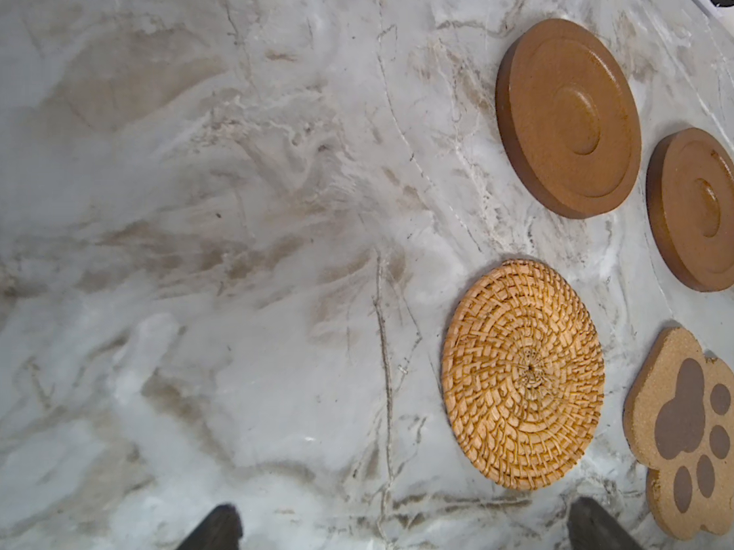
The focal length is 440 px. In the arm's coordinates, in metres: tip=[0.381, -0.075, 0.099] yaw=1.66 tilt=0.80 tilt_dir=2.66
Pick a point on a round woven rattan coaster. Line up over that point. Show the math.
Round woven rattan coaster: at (521, 360)
Going straight down, the gripper lands at: (292, 452)
Gap right in the image ≈ 0.112 m
Gap up in the image ≈ 0.032 m
Image right, in the arm's axes = (cos(yaw), sin(yaw)) = (cos(1.66), sin(1.66)) = (-0.089, 0.996)
Image up, in the arm's axes = (-sin(yaw), cos(yaw)) = (-0.996, -0.089)
Move = gap right × image right + gap up × image up = 0.112 × (-0.089, 0.996) + 0.032 × (-0.996, -0.089) = (-0.042, 0.109) m
New position = tip + move = (0.381, -0.075) + (-0.042, 0.109) = (0.339, 0.034) m
Distance to move = √((-0.042)² + 0.109²) = 0.117 m
Lined up before moving (within 0.02 m)? 0.117 ≥ 0.02, so no
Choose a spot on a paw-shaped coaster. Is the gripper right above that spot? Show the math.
Paw-shaped coaster: at (683, 407)
Going straight down, the gripper lands at: (292, 452)
Gap right in the image ≈ 0.243 m
Gap up in the image ≈ 0.005 m
Image right, in the arm's axes = (cos(yaw), sin(yaw)) = (cos(1.66), sin(1.66)) = (-0.089, 0.996)
Image up, in the arm's axes = (-sin(yaw), cos(yaw)) = (-0.996, -0.089)
Move = gap right × image right + gap up × image up = 0.243 × (-0.089, 0.996) + 0.005 × (-0.996, -0.089) = (-0.027, 0.242) m
New position = tip + move = (0.381, -0.075) + (-0.027, 0.242) = (0.354, 0.167) m
Distance to move = √((-0.027)² + 0.242²) = 0.244 m
Lined up (within 0.02 m)? 0.244 ≥ 0.02, so no
